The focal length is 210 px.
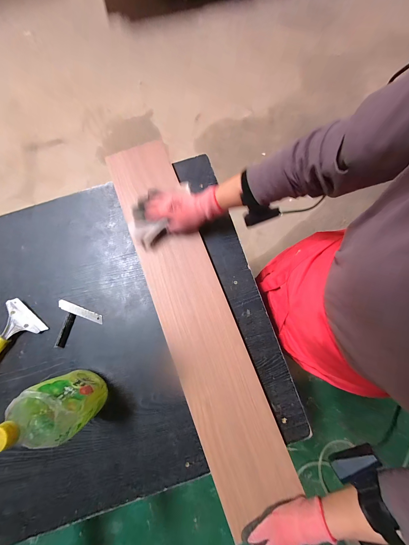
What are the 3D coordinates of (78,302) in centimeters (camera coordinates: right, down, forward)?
(-28.2, 6.9, 47.5)

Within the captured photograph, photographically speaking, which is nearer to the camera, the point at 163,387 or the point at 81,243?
the point at 163,387

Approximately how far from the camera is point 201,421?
1.317 feet

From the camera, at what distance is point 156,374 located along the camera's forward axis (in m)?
0.43

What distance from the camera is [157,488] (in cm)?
39.4

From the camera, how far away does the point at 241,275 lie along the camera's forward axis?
0.47 m

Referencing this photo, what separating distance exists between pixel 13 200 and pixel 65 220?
151.6cm

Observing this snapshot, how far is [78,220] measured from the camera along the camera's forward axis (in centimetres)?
52.3

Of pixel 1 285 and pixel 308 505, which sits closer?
pixel 308 505

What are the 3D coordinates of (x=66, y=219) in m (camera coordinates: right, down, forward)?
(-0.335, -0.128, 0.522)

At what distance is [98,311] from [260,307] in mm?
360

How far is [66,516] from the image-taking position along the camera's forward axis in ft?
1.31

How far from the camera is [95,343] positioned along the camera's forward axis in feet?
1.49

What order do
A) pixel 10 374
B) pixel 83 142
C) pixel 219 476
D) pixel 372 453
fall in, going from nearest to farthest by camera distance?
pixel 372 453 → pixel 219 476 → pixel 10 374 → pixel 83 142

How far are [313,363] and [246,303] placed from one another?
19.0cm

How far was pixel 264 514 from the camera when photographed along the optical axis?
0.34 meters

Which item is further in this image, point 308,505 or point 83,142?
point 83,142

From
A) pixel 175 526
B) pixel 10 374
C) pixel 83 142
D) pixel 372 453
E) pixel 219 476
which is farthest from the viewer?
pixel 83 142

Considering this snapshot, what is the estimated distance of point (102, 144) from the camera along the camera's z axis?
1.49 m

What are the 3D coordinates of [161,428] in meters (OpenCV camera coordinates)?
(-0.087, 0.318, 0.417)

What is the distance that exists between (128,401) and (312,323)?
392mm

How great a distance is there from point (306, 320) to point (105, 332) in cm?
41.2
